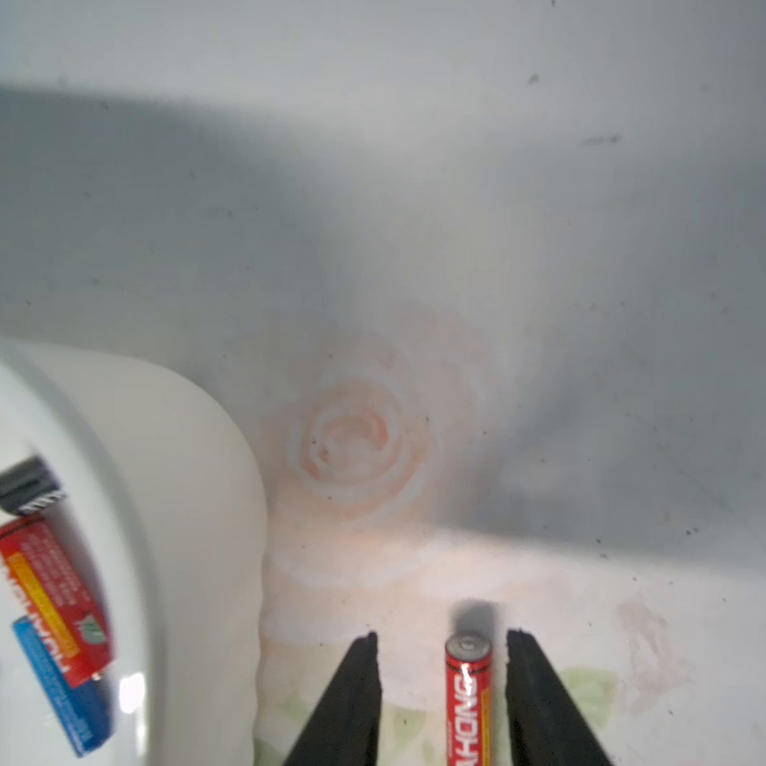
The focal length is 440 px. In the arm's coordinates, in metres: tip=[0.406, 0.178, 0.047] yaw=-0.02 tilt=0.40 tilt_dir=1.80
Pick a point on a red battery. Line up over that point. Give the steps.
Red battery: at (467, 702)
Where the gripper would land: (440, 576)
Gap right in the image ~ 0.009 m
Gap up in the image ~ -0.027 m
Image right, in the arm's axes = (cos(yaw), sin(yaw)) = (cos(-0.02), sin(-0.02)) = (1.000, -0.020)
Image up, in the arm's axes = (-sin(yaw), cos(yaw)) = (0.020, 1.000)
Move = gap right * image right + gap up * image up = 0.009 * (1.000, -0.020) + (-0.027) * (0.020, 1.000) = (0.008, -0.027) m
Goal = tip + move = (0.406, 0.178) + (0.008, -0.027) = (0.414, 0.151) m
Length of the move = sqrt(0.008**2 + (-0.027)**2) = 0.028 m
Lined up before the move (within 0.02 m)? 0.028 >= 0.02, so no
